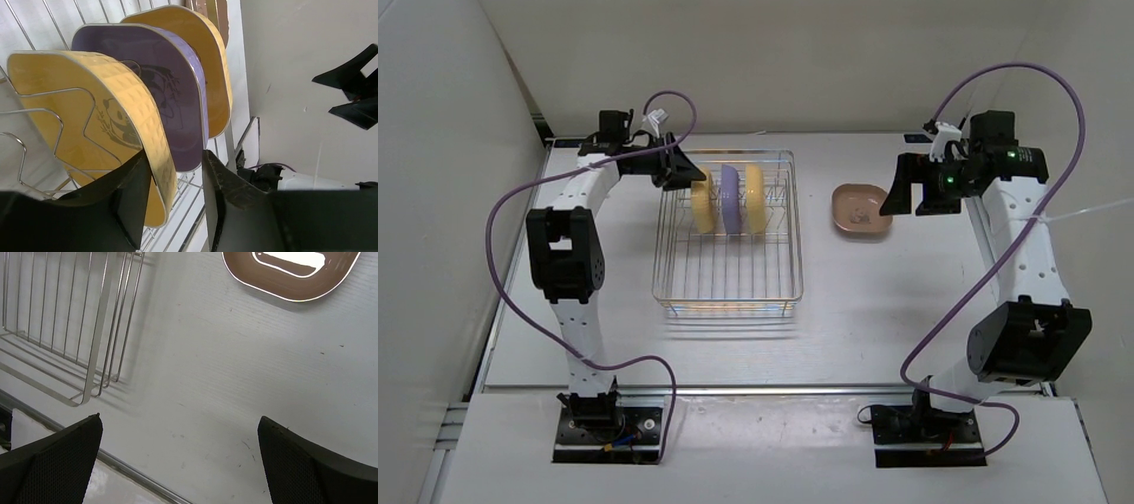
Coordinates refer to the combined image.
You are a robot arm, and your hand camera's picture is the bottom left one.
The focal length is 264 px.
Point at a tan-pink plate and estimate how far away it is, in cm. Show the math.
Pixel: (297, 261)
Edge pixels: (226, 264), (353, 264)
Apparent size = 353 - 226 = 127 px
True size ~ 13.9 cm
Distance from the camera = focal length * true size / apparent size = 264 * 13.9 / 127 = 28.9 cm
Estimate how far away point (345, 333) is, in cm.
30.3
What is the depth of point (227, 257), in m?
0.317
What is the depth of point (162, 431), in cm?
43.8
